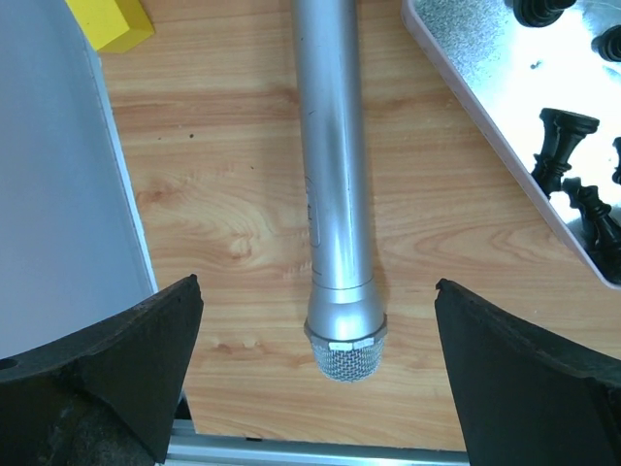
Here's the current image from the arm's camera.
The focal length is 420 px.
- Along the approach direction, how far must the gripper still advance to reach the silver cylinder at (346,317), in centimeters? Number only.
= 3.0
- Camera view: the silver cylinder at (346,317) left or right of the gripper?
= right
